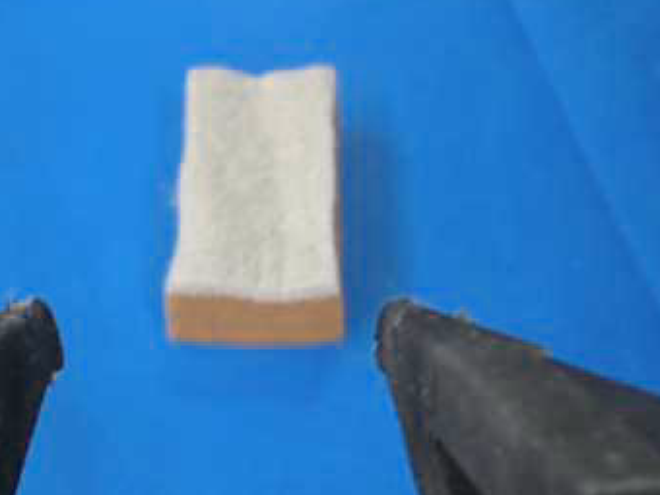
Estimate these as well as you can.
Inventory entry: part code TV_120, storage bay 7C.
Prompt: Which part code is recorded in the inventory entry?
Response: The recorded part code is TV_120.

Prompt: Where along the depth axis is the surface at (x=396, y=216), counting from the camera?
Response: 45.2 cm

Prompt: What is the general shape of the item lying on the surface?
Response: Roughly a rectangular block

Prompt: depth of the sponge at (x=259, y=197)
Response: 42.6 cm

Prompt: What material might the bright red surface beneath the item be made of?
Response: The surface beneath the item is blue, not red.

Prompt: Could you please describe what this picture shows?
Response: The picture shows a block with a fuzzy, off-white top and an orange-tan side lying on a blue surface, with two dark gripper fingers at the lower edges.

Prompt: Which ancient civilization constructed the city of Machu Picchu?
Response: Machu Picchu was constructed by the Inca civilization.

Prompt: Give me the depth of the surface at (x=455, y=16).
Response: 52.9 cm

